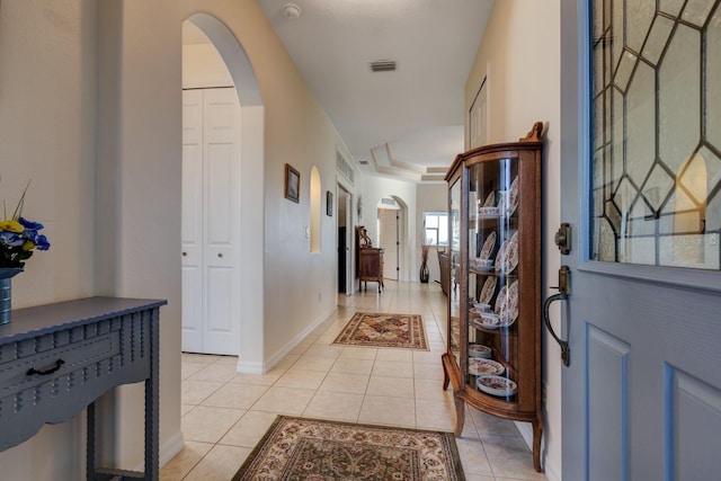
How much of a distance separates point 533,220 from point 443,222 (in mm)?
8180

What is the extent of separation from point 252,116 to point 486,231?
6.60 feet

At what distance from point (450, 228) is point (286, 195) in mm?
1646

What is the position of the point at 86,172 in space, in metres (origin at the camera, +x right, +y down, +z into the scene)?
(-1.08, -0.27, 1.30)

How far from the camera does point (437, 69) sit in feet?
11.2

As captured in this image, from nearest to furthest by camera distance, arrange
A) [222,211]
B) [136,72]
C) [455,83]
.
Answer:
1. [136,72]
2. [222,211]
3. [455,83]

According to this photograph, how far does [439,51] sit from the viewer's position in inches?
122

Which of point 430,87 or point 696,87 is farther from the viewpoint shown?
point 430,87

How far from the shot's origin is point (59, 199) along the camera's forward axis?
1.19 metres

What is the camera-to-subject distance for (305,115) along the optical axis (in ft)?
12.4

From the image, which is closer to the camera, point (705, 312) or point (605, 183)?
point (705, 312)

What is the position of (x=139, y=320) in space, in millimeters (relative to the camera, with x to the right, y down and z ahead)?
(-790, 285, 1176)

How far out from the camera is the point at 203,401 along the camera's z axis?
222 cm

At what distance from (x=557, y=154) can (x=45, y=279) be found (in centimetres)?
204

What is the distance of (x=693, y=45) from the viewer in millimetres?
610

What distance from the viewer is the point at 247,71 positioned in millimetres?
2484

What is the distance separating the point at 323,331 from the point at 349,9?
10.8 feet

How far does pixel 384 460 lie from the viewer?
162cm

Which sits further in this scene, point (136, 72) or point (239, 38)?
point (239, 38)

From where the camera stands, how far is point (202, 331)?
3.15 metres

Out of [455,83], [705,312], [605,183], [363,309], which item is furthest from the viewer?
[363,309]

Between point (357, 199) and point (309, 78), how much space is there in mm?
4099

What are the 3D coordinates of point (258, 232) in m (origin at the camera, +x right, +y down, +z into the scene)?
(-0.84, -0.06, 2.71)
